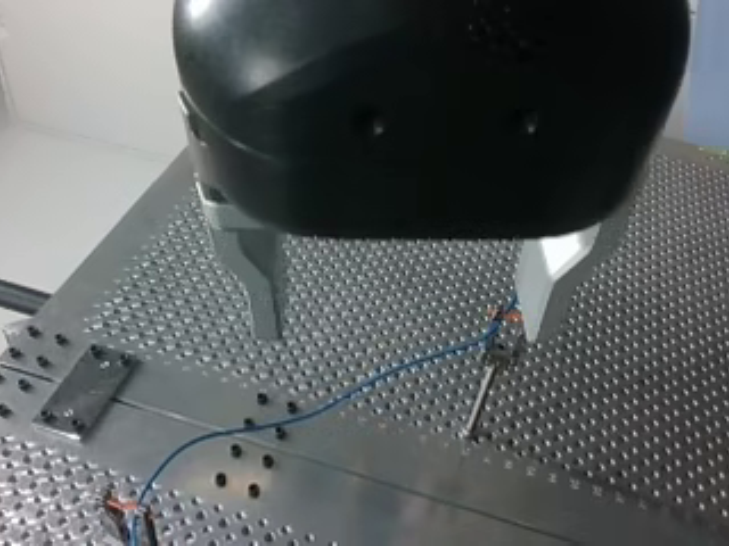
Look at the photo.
closer to camera (the surface at (67, 92) vs the surface at (7, 358))	The surface at (7, 358)
sensor-to-surface at (536, 433) distance	655 millimetres
the surface at (570, 353) distance to camera	734 millimetres
